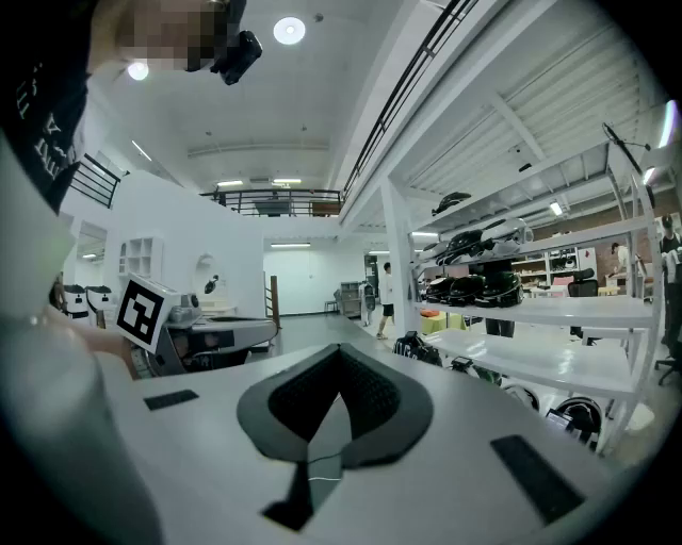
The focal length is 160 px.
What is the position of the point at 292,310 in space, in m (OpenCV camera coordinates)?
(-1.610, 1.441, 5.190)

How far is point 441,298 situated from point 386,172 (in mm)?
1706

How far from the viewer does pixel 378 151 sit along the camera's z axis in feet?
6.242

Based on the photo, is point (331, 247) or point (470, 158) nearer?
point (470, 158)

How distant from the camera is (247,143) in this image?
12.268 ft

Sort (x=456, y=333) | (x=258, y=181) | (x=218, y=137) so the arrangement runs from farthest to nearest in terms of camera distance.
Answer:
(x=258, y=181), (x=218, y=137), (x=456, y=333)

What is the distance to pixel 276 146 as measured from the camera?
4.113 m

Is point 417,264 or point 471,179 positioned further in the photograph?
point 471,179

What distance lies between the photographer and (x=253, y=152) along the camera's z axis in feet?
13.658

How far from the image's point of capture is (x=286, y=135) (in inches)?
149.51

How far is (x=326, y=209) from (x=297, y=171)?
2.349m

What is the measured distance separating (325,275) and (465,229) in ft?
14.537

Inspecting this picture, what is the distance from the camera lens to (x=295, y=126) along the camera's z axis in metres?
3.506

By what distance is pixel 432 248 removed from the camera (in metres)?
1.549

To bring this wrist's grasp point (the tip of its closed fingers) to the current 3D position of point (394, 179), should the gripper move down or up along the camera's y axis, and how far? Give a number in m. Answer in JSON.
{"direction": "up", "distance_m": 1.232}

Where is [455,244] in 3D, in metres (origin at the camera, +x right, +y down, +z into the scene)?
(0.942, -0.190, 1.150)

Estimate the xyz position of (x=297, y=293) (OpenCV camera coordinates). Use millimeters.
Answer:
(-1436, 870, 5286)

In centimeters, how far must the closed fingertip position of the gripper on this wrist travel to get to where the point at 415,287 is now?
181.6

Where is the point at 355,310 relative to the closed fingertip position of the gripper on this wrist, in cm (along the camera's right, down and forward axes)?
(49.4, 134.8, 503.4)

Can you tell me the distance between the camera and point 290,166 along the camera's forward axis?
5126 mm

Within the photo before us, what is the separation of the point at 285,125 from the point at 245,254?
3.731m

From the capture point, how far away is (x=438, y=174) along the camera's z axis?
2.162 m

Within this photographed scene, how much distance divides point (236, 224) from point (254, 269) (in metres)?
0.917

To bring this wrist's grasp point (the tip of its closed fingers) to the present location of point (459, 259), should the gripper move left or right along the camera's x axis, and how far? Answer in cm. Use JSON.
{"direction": "right", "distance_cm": 92.4}

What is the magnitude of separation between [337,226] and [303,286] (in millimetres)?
2313

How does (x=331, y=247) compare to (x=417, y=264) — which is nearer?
(x=417, y=264)

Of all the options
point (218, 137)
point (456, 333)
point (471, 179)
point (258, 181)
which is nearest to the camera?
point (456, 333)
